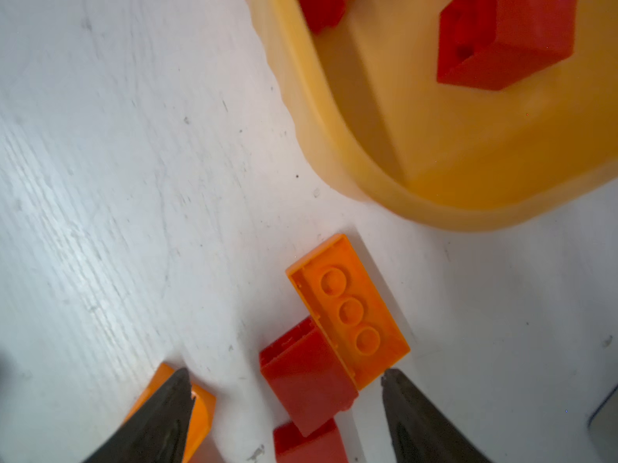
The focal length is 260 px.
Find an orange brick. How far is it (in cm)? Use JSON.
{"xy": [331, 280], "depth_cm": 12.2}
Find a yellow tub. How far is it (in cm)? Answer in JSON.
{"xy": [469, 160], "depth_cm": 13.2}
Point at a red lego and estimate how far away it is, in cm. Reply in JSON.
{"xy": [503, 40], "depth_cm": 10.2}
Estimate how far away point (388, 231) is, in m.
0.136
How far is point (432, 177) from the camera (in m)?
0.130
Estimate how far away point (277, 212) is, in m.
0.128
